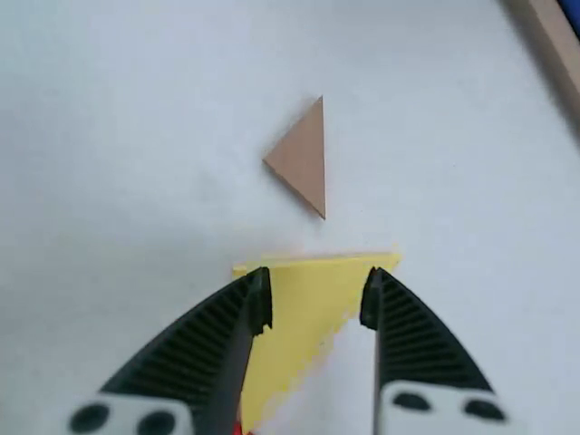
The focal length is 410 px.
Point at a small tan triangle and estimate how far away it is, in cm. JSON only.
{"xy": [304, 162], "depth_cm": 16.2}
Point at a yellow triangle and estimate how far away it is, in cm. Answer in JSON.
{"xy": [304, 313], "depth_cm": 16.7}
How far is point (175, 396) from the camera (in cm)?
8.0
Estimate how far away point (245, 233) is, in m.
0.170
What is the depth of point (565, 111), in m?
0.166
